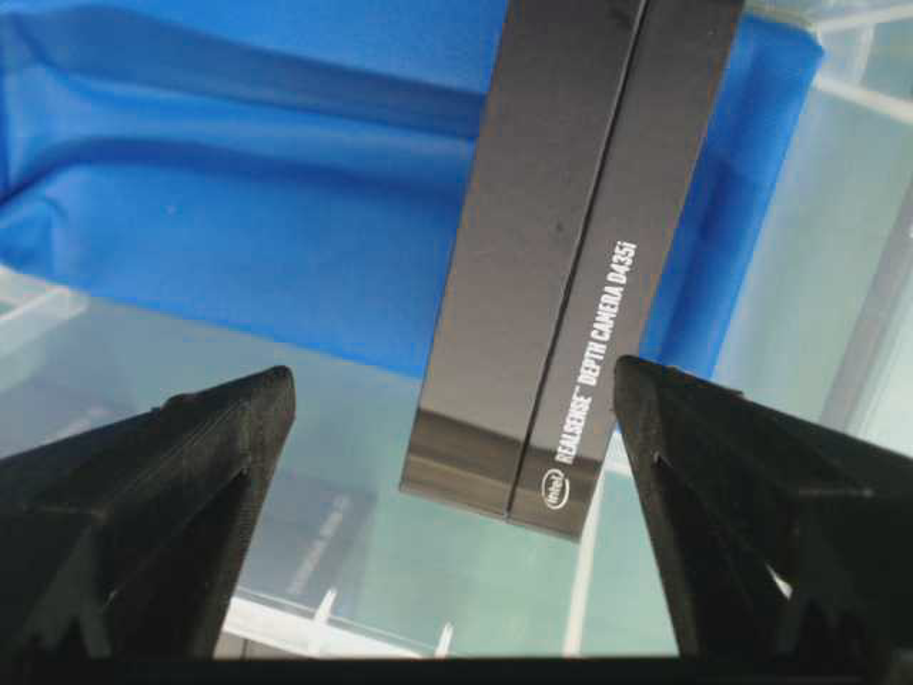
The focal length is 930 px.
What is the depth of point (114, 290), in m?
0.356
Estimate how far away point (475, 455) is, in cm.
24.8
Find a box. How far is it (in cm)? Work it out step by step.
Location: (571, 243)
Edges: (463, 214), (659, 271)
Apparent span = √((659 − 463)² + (271 − 214)²) = 204 px
Physical span ≈ 5.0 cm
Depth = focal length × physical span / apparent span = 930 × 5.0 / 204 = 22.8 cm
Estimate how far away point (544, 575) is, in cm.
39.2
